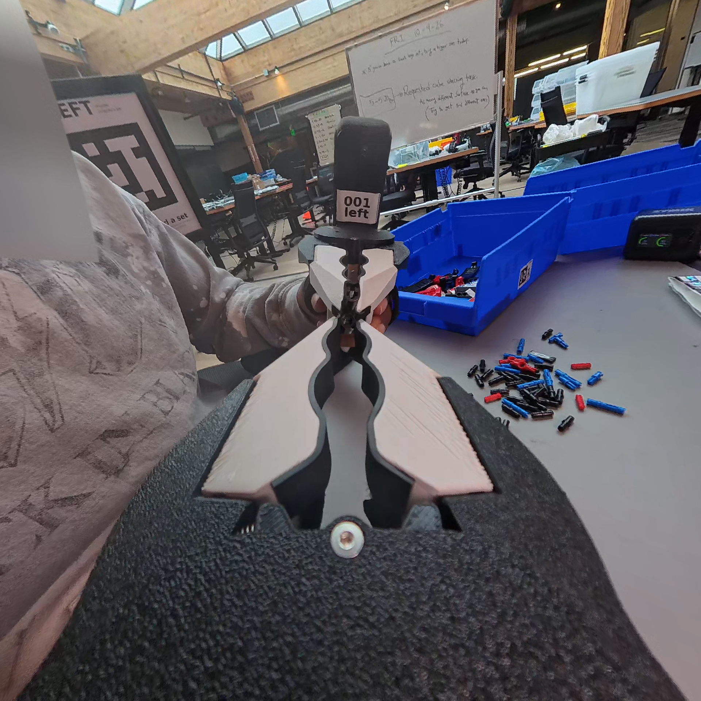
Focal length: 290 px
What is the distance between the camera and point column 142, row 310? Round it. 29 cm
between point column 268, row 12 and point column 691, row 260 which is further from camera point column 268, row 12
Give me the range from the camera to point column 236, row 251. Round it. 349 cm
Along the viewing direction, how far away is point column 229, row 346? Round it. 43 cm
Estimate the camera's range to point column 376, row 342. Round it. 11 cm
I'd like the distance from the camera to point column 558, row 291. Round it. 41 cm
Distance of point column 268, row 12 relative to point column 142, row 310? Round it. 589 cm
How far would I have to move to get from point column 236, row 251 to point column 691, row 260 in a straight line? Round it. 374 cm
